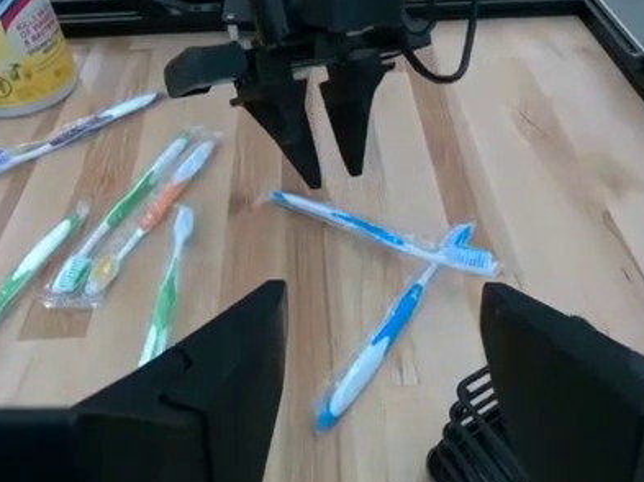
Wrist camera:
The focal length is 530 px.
Question: What forward advance puts the fingertips level with the blue-and-white toothbrush at column 471, row 259?
Answer: 9.6 inches

Question: What's the sideways correction so the jaws line up with the green toothbrush at column 69, row 277?
Answer: left 7.8 inches

Question: Determine the axial distance between the fingertips and the green toothbrush at column 69, row 277.
Answer: 9.4 inches

Question: Does the end effector need a leftward or rightward shift to align with the blue-and-white toothbrush at column 471, row 259?
Answer: right

